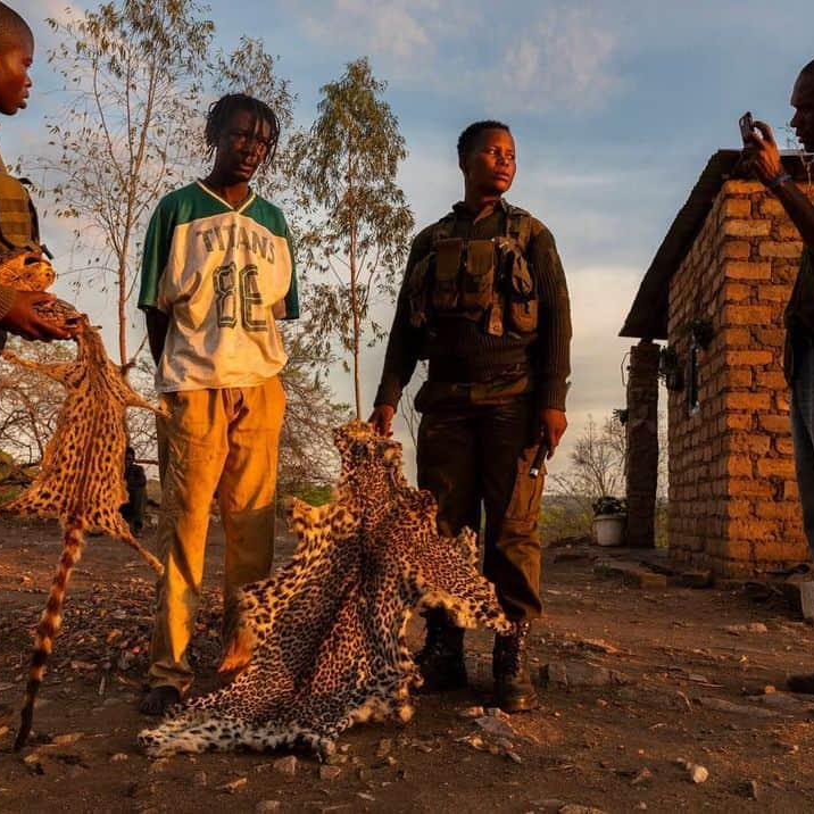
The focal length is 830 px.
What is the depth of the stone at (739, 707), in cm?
309.0
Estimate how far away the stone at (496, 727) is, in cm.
269.6
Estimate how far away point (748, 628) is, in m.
5.25
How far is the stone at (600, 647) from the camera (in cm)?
417.2
